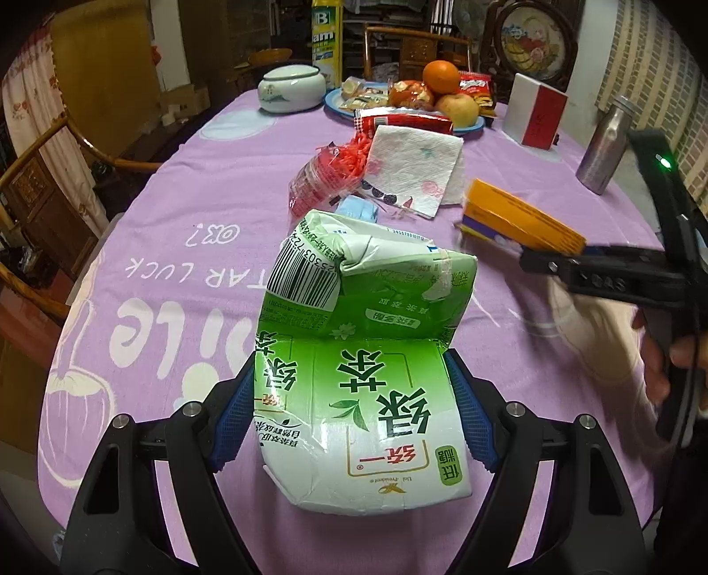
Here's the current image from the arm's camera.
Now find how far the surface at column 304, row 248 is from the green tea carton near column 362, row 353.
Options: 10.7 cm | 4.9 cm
4.9 cm
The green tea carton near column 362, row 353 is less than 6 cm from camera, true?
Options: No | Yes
No
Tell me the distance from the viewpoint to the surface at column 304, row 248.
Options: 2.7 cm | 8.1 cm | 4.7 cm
8.1 cm
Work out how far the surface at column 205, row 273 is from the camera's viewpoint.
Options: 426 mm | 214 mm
214 mm
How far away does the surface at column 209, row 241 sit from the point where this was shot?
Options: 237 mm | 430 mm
237 mm
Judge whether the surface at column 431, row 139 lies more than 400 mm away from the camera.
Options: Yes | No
No
